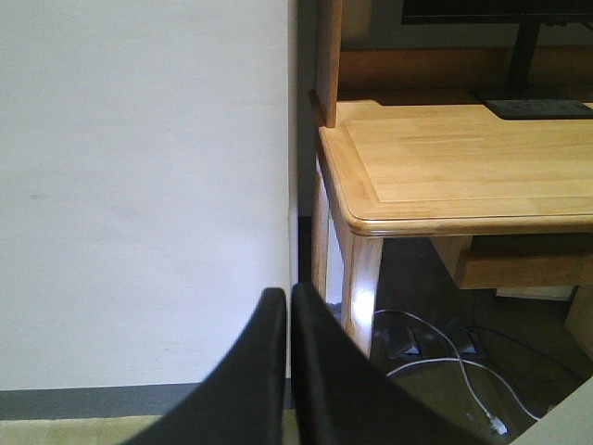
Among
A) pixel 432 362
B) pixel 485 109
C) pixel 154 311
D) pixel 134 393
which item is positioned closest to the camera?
pixel 485 109

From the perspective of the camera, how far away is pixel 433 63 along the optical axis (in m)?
0.95

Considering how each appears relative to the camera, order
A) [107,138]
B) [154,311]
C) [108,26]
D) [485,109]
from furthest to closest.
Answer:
[154,311] > [485,109] > [107,138] > [108,26]

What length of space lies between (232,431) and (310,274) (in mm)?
1200

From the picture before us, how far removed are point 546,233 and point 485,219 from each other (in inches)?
2.90

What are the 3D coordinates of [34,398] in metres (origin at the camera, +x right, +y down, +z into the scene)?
(-0.587, 0.452, 1.076)

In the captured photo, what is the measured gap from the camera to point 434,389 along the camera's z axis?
1200mm

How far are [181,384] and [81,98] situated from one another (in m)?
0.68

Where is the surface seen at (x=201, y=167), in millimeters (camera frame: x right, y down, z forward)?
(-149, -63, 798)

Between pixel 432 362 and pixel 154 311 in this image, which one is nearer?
pixel 154 311

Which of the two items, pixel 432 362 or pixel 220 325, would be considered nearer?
pixel 220 325

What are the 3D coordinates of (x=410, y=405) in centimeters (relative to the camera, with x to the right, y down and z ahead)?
(1.8, 3.0, 6.8)

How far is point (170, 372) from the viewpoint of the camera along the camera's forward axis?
3.429 ft

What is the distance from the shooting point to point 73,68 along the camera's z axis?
27.74 inches

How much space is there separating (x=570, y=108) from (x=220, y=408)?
36.69 inches

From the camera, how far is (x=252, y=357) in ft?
0.27

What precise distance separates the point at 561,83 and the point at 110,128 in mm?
894

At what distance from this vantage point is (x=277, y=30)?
68.9 cm

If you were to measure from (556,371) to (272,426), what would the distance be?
1448 millimetres

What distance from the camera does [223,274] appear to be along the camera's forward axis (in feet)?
3.01

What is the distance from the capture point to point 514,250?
57.0 cm

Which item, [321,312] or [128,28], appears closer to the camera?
[321,312]

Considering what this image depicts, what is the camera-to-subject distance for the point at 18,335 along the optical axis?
0.98 m
